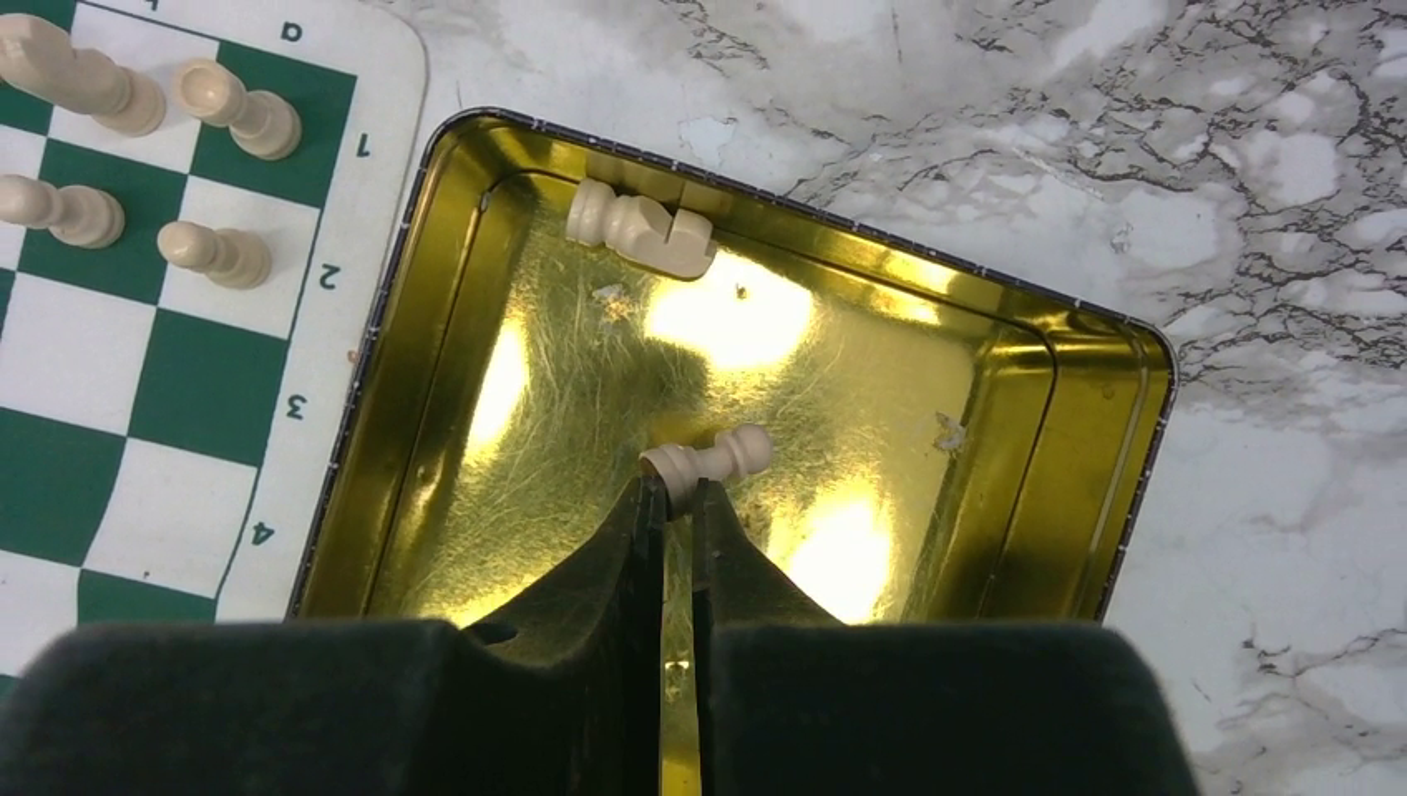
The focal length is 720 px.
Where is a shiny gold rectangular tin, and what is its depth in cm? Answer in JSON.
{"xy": [996, 499], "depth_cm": 20.8}
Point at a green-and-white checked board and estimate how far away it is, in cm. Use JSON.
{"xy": [100, 365], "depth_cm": 19.5}
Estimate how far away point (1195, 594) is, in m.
0.219
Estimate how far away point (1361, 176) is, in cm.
21.4
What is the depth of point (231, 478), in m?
0.199
